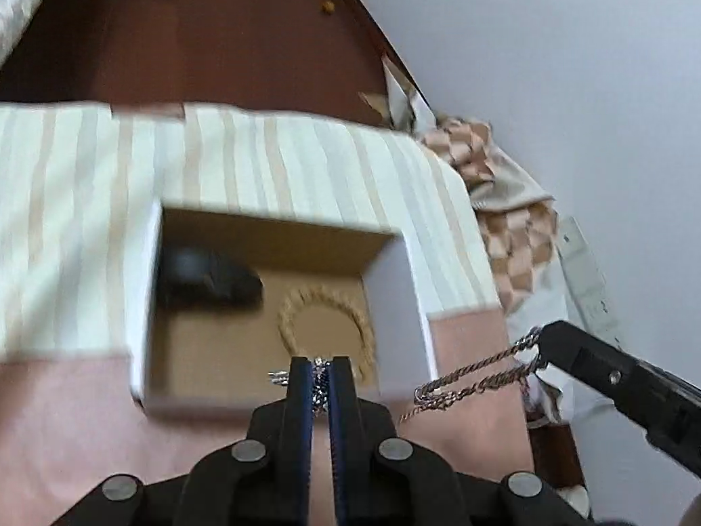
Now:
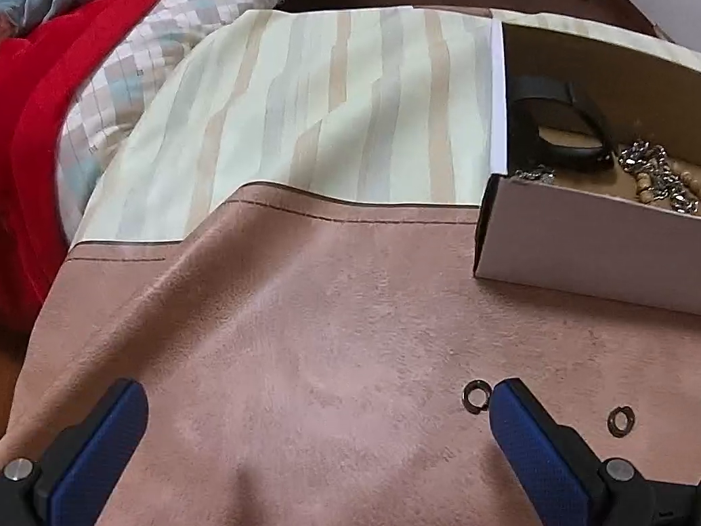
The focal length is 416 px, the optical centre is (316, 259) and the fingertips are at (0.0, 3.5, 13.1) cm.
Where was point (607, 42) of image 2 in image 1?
[258, 216]
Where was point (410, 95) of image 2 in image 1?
[90, 251]
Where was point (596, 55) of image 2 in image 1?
[247, 225]
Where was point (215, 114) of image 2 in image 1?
out of view
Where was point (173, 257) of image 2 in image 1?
out of view
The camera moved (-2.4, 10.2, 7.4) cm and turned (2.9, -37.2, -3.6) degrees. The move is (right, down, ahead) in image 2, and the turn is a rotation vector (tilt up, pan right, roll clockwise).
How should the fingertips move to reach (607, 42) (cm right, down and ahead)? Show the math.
Same point in image 1: (258, 216)
Lens distortion: too large to triangulate
Depth ≈ 15.8 cm
Right of the camera ≈ 15.5 cm
Down from the camera ≈ -11.5 cm
From the fingertips = (right, down, depth) − fingertips = (15.5, -11.5, 15.8) − (0.0, 3.5, 13.1) = (15.5, -15.0, 2.7) cm
Would the fingertips close on that exact spot? no
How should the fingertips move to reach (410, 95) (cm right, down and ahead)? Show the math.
Same point in image 1: (90, 251)
Lens distortion: large, but it has little effect on this depth
With the camera's turn undone = (90, 251) rotated by (-2.9, 37.2, 3.6) degrees = (380, 268)
Parallax in y = 268 − 95 = 173 px
Pixels from centre = 268 − 259 = 9 px
Depth = (focal length × move down − pixels from centre × move ahead) ÷ parallax = (416 × 10.2 − 9 × 7.4) ÷ 173 = (4243.2 − 66.6) ÷ 173 = 4176.6 ÷ 173 = 24.1 cm
Right of the camera ≈ 5.8 cm
Down from the camera ≈ -10.2 cm
From the fingertips = (right, down, depth) − fingertips = (5.8, -10.2, 24.1) − (0.0, 3.5, 13.1) = (5.8, -13.7, 11.0) cm
Would the fingertips close on that exact spot? no
